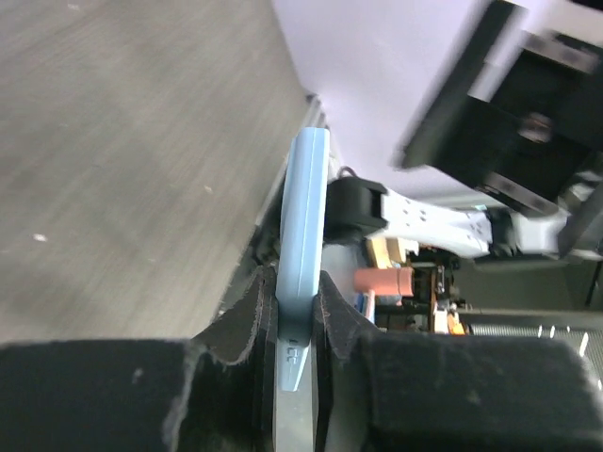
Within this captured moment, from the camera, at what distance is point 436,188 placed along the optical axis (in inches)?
33.26

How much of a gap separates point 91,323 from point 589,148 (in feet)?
1.137

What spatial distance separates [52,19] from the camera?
0.840ft

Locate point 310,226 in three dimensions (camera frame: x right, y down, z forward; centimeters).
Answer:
(0.3, -0.1, 12.0)

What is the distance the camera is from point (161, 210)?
1.117ft

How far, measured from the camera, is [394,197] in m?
0.506

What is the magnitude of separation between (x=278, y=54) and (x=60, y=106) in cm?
40.8

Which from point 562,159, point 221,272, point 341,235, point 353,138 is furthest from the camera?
point 353,138

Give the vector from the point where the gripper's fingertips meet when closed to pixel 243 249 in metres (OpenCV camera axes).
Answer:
(-0.071, 0.008, 0.316)

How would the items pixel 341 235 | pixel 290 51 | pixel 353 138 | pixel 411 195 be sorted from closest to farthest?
1. pixel 341 235
2. pixel 290 51
3. pixel 353 138
4. pixel 411 195

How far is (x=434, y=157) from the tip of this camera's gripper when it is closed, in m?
0.144

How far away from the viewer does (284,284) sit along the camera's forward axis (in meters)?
0.112

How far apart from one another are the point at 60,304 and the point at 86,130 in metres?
0.128

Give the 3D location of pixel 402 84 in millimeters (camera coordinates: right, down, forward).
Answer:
(186, -266, 682)

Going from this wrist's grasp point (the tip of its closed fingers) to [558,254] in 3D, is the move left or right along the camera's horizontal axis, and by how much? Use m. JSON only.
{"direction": "right", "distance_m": 0.115}

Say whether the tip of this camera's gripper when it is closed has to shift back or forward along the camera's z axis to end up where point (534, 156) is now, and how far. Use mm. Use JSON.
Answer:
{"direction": "forward", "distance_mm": 75}

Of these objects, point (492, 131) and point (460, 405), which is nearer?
point (460, 405)

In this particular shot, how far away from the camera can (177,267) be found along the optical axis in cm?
35.5

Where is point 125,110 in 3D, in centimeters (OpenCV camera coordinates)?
(-14.9, -9.9, 30.9)

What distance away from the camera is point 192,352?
3.7 cm

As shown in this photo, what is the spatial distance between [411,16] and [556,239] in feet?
1.811

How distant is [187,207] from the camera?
1.229 feet

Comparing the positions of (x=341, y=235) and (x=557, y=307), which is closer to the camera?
(x=341, y=235)

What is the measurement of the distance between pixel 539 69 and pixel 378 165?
62.7 cm

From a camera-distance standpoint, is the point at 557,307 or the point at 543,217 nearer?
the point at 543,217

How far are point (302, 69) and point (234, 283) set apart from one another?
0.451m

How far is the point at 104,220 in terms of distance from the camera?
28.4 cm
